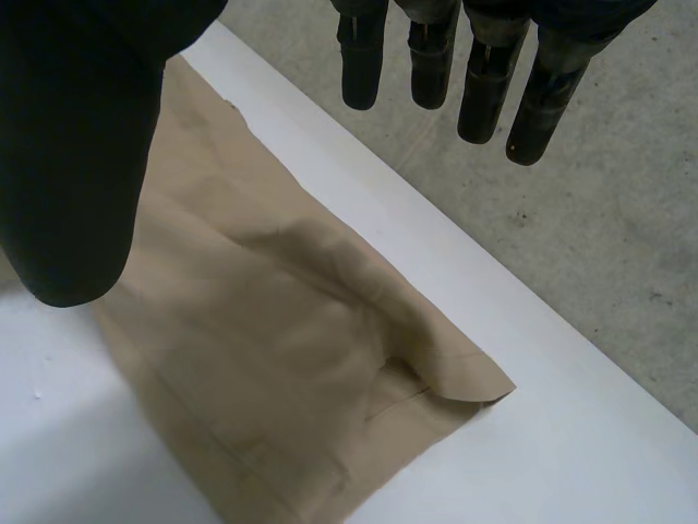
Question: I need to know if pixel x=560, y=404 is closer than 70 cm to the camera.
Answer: yes

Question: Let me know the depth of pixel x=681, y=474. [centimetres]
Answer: 45.4 cm

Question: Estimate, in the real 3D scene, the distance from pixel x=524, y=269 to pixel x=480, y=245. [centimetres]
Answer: 7.6 cm

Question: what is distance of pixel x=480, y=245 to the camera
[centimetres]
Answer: 69.0 cm

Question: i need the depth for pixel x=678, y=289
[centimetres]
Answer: 56.8 cm

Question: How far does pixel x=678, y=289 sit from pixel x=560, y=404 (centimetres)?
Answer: 29.7 cm

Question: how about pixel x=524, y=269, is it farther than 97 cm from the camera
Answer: no

